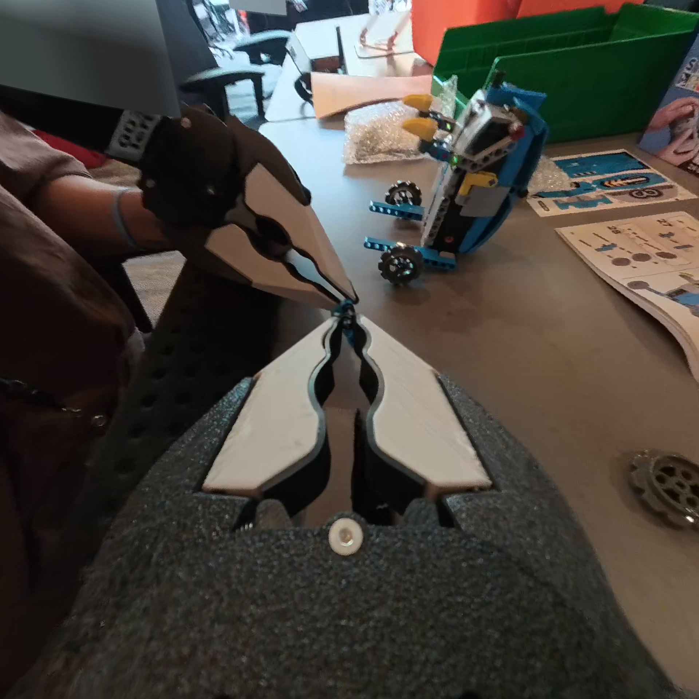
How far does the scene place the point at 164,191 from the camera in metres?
0.19

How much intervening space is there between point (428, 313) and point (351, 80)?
60.5cm

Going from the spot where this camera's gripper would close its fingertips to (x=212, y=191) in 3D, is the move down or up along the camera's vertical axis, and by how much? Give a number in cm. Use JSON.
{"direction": "up", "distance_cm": 8.4}

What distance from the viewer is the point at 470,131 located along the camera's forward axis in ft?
0.69

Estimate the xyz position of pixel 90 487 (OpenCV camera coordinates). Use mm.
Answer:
(-149, 79, 169)

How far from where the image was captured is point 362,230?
0.34 m

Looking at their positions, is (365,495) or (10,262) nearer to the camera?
(365,495)

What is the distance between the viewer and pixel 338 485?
0.18 metres

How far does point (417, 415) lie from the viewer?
8.1 cm

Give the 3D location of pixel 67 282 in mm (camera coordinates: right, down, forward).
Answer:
(-246, -59, 256)

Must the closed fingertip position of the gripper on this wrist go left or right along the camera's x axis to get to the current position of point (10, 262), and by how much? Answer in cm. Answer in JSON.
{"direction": "left", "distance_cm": 25.1}

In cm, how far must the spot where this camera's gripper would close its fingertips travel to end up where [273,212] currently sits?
8.9

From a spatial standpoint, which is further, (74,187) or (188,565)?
(74,187)

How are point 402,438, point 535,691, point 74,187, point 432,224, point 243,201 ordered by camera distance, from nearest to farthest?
point 535,691 → point 402,438 → point 243,201 → point 432,224 → point 74,187

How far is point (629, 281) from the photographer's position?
0.798ft

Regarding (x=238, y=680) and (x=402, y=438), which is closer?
(x=238, y=680)

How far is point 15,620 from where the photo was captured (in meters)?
0.19

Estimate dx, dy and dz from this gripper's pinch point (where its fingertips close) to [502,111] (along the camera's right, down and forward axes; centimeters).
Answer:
(10.6, -14.8, 4.9)

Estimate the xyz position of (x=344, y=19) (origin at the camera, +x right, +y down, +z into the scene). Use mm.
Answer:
(-23, -1413, 1257)

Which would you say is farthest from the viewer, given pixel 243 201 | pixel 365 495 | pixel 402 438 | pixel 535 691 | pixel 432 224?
pixel 432 224

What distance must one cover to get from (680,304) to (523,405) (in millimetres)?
145

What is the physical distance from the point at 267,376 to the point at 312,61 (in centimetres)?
118.1

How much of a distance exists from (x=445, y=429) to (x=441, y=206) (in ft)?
0.74

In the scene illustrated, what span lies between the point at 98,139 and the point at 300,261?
179 mm

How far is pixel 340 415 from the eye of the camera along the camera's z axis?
0.20 m

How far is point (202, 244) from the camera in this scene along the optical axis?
19.2 cm

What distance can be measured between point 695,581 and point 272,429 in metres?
0.22
